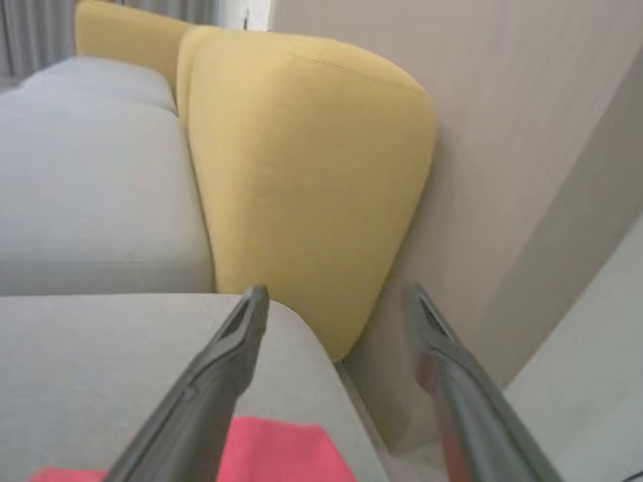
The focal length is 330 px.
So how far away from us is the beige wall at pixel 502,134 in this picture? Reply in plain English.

The camera sees the beige wall at pixel 502,134 at a depth of 0.440 m.

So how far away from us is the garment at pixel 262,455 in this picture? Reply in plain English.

The camera sees the garment at pixel 262,455 at a depth of 0.236 m.

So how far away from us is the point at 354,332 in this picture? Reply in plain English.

The camera sees the point at 354,332 at a depth of 0.669 m.

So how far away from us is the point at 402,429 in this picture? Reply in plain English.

The camera sees the point at 402,429 at a depth of 0.581 m.

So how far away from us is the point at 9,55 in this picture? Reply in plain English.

The camera sees the point at 9,55 at a depth of 2.609 m.

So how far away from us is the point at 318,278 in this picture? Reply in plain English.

The camera sees the point at 318,278 at a depth of 0.545 m.

